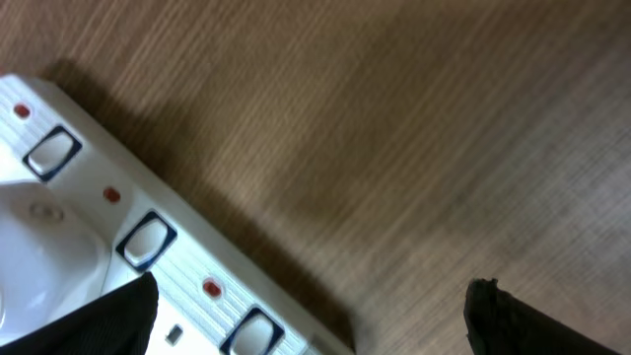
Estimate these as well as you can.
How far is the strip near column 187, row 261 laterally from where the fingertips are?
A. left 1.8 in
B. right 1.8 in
A.
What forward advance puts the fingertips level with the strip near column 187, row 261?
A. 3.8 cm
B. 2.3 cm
B.
